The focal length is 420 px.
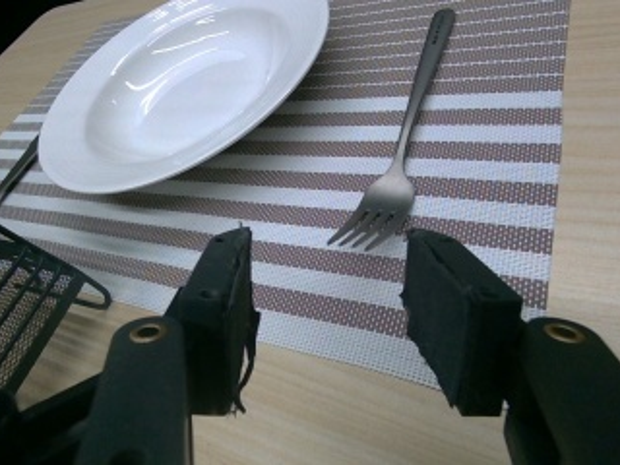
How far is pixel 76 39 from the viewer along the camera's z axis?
18.23 inches

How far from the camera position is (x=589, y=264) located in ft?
0.512

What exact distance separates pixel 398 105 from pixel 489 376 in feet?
0.609

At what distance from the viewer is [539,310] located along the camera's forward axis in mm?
153

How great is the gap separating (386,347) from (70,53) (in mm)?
472

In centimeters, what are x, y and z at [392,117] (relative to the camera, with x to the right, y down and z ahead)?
(4.4, -6.2, 22.9)

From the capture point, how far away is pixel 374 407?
0.152 meters

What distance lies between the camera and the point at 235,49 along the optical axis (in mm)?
308

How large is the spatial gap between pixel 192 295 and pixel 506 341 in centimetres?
5.4

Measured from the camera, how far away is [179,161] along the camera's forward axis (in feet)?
0.695

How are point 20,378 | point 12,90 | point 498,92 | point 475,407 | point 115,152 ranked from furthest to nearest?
point 12,90 > point 115,152 > point 498,92 > point 20,378 > point 475,407

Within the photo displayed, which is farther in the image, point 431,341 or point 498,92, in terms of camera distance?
point 498,92

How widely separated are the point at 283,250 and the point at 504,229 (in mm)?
97

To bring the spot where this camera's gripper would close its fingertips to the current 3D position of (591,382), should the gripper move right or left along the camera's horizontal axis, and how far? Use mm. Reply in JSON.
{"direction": "right", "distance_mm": 34}

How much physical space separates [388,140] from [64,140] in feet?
0.692

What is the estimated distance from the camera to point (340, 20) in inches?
11.90

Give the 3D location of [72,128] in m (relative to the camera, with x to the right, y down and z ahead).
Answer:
(-0.163, -0.071, 0.282)

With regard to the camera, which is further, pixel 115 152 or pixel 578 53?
pixel 115 152

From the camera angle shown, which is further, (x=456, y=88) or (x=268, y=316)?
(x=456, y=88)

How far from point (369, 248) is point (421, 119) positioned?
8.1 centimetres

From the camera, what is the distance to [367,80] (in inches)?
10.00

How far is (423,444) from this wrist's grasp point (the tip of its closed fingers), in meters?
0.077

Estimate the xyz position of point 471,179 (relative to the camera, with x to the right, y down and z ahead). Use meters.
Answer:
(0.072, -0.024, 0.192)

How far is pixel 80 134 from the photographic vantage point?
278 mm

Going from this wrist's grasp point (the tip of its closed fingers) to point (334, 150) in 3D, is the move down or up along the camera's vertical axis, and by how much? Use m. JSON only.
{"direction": "up", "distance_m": 0.051}

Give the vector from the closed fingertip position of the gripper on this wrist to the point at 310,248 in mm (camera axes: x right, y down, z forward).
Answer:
(-4, 1, 86)

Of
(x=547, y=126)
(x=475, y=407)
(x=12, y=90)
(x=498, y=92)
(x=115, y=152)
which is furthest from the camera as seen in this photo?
(x=12, y=90)
